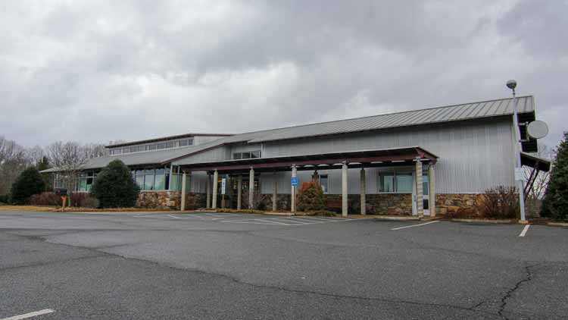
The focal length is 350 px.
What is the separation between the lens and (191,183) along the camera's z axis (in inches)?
1152

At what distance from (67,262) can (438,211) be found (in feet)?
61.9

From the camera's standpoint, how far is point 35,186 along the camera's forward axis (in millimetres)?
33375

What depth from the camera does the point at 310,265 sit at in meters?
5.95

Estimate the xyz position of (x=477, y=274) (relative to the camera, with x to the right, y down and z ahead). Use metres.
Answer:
(2.95, 1.74, 5.32)

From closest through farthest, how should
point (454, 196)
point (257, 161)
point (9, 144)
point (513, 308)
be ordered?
point (513, 308)
point (454, 196)
point (257, 161)
point (9, 144)

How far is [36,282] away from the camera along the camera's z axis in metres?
4.72

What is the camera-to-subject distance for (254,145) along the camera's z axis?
30328 mm

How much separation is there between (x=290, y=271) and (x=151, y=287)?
208cm

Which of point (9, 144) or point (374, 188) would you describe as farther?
point (9, 144)

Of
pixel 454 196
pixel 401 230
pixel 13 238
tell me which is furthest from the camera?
pixel 454 196

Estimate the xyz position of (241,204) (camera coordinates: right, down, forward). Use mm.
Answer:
(-3533, 3658, 28828)

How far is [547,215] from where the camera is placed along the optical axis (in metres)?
17.3

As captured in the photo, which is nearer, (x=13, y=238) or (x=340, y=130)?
(x=13, y=238)

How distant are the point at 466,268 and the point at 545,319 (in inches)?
92.5

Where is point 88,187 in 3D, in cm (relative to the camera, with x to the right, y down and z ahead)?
(-1941, 275, 3475)

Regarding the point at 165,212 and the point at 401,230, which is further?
the point at 165,212

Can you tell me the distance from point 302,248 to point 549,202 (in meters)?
12.5

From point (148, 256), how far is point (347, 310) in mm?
4380

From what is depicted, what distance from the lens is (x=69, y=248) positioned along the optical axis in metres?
7.42

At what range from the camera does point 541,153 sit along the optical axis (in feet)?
134

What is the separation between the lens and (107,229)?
11.3 metres

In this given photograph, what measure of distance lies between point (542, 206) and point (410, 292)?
62.3 ft
